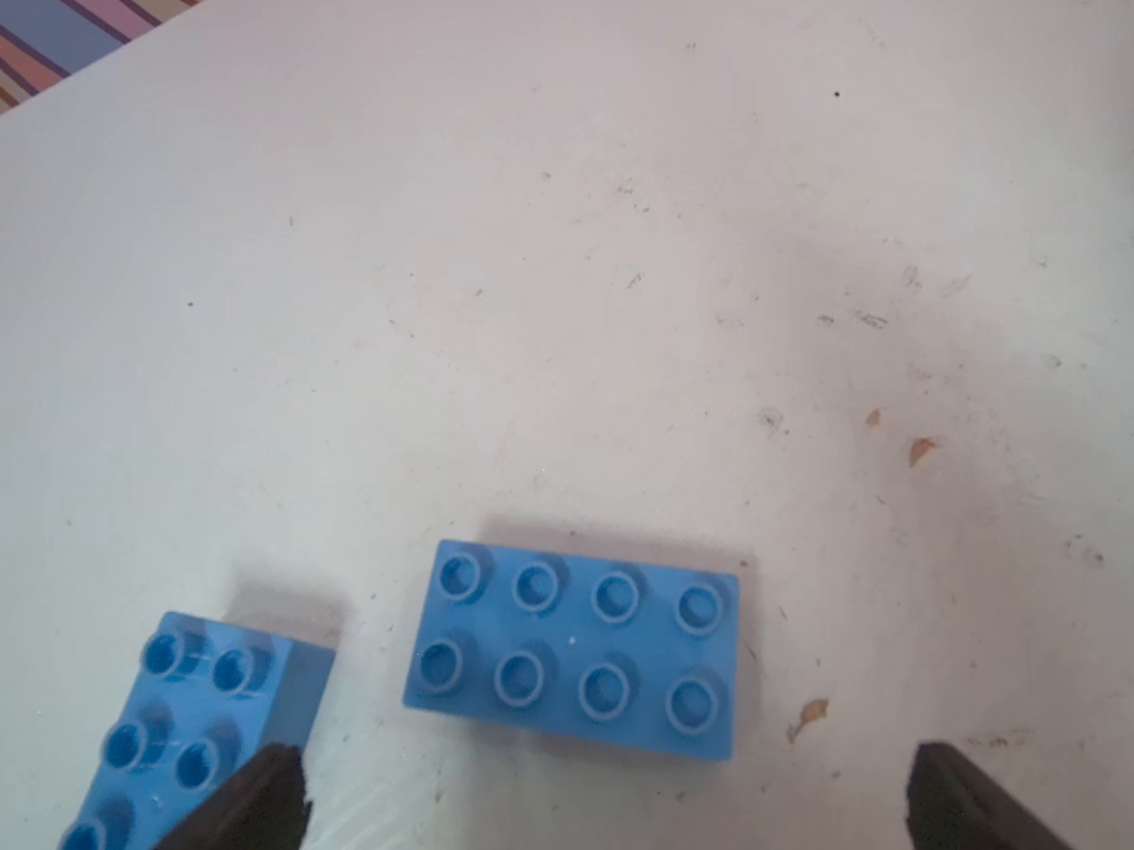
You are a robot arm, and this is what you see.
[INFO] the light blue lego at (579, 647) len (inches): 2.5
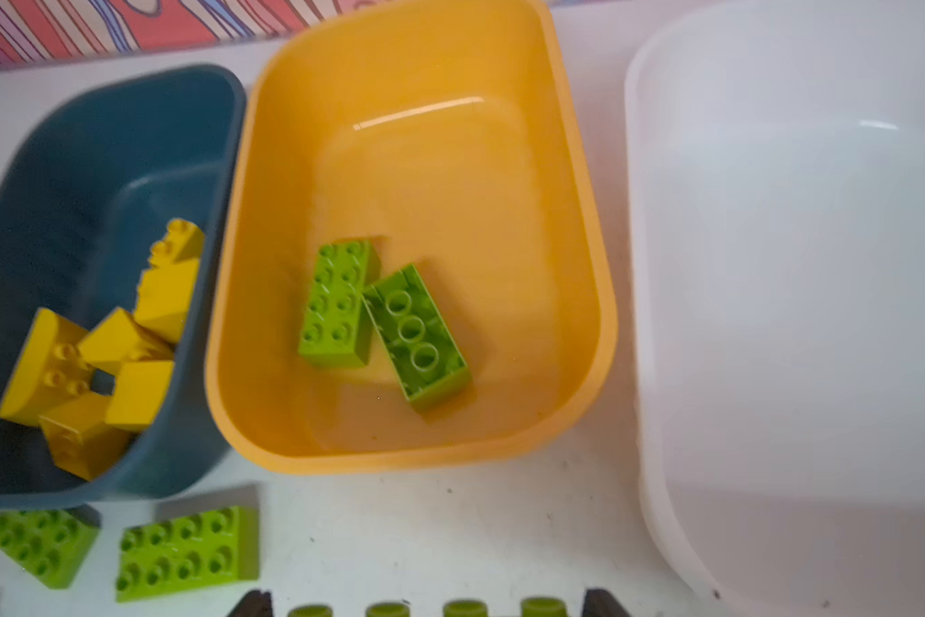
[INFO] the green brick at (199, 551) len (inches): 2.6
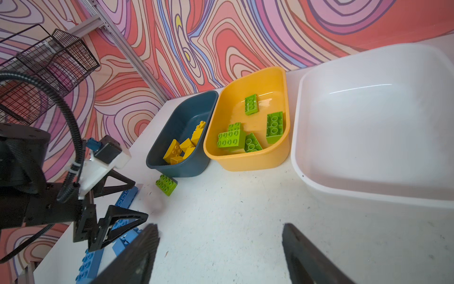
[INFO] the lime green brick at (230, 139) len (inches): 2.3
